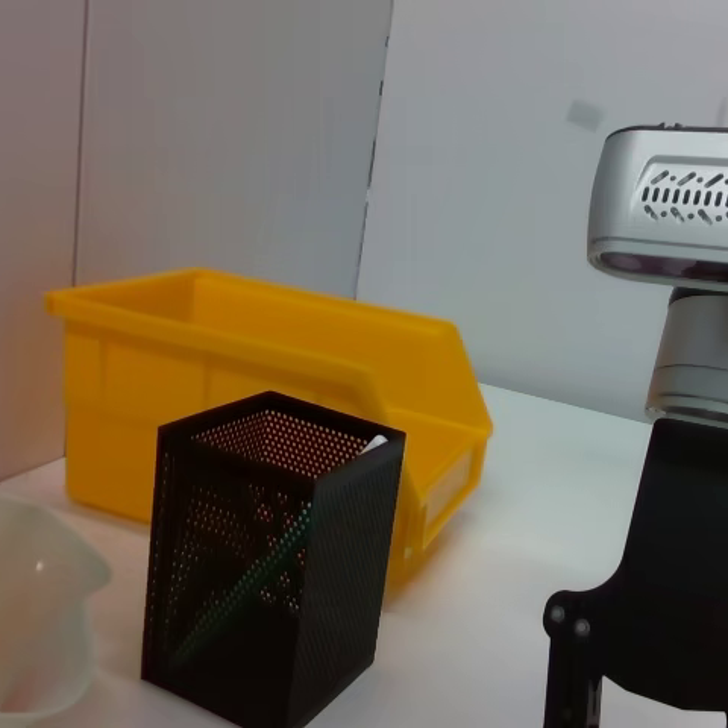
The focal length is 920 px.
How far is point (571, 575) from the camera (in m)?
0.529
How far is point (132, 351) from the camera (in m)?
0.479
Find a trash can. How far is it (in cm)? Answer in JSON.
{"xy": [258, 366], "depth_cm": 45.5}
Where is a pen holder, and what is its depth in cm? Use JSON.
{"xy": [273, 563], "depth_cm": 33.9}
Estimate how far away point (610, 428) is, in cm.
81.7
